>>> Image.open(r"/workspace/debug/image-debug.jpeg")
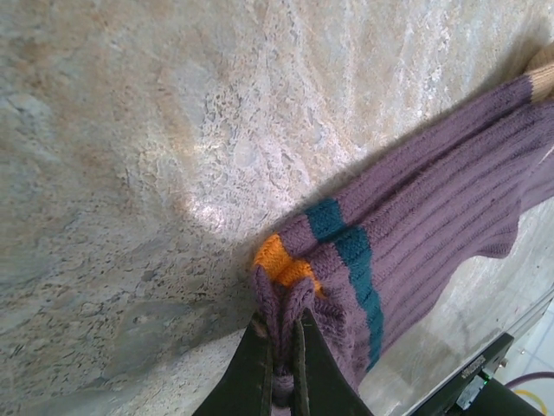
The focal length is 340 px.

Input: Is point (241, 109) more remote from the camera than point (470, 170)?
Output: no
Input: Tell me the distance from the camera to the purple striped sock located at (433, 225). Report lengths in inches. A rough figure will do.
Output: 5
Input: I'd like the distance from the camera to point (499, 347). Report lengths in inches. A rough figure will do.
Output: 14
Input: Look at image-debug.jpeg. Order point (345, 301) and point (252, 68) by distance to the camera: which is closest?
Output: point (252, 68)
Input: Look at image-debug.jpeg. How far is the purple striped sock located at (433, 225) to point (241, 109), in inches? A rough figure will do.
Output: 4
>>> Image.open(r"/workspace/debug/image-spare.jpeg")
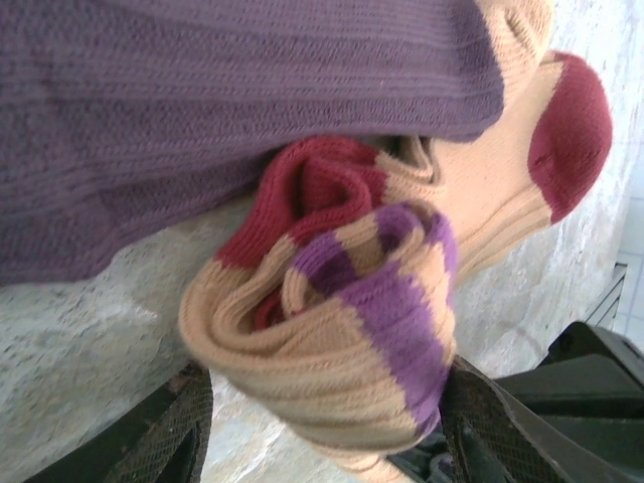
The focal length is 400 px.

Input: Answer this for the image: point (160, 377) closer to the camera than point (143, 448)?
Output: no
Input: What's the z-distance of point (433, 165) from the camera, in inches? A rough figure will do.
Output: 4
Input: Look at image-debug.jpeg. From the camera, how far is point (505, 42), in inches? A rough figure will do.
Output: 5
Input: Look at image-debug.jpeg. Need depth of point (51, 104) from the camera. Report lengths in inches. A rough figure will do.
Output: 2
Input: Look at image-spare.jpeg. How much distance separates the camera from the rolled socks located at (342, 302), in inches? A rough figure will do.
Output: 3
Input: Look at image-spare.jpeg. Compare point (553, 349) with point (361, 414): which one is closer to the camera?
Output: point (361, 414)
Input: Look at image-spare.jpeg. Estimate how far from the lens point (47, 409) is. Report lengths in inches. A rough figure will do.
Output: 3
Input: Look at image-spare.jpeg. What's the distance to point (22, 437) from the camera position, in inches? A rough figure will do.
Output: 3
